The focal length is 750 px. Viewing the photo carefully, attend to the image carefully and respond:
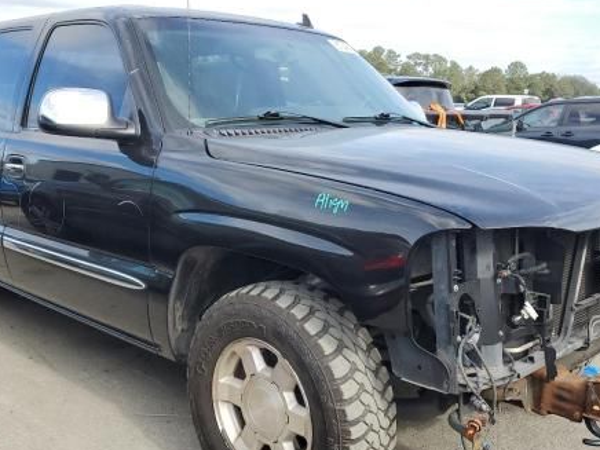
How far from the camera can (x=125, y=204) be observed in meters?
3.19

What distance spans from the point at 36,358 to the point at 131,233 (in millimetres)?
1699

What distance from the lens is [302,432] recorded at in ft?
8.61

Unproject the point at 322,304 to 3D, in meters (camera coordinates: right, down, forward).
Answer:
(0.08, 0.28, 2.61)

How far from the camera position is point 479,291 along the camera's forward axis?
95.2 inches

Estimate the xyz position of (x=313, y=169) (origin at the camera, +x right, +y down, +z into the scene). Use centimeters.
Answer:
(5, -19, 267)

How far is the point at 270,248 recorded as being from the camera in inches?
104

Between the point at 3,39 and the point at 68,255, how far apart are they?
5.43ft

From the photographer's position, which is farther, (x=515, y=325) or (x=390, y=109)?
(x=390, y=109)

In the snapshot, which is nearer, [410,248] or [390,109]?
[410,248]

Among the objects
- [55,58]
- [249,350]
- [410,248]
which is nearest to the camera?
[410,248]

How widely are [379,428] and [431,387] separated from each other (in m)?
0.25

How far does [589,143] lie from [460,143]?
10.3 metres

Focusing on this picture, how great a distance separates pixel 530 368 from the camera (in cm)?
256

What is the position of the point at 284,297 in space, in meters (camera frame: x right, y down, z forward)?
(-0.06, 0.26, 2.66)

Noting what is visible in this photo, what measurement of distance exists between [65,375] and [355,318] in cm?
225

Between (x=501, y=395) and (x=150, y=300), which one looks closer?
(x=501, y=395)

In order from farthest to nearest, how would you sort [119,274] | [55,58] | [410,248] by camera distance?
[55,58], [119,274], [410,248]

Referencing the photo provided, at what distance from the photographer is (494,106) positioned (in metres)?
32.6

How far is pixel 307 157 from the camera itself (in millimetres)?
2759

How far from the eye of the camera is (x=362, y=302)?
96.0 inches

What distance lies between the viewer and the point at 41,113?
3.17m

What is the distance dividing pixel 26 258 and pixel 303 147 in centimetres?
180
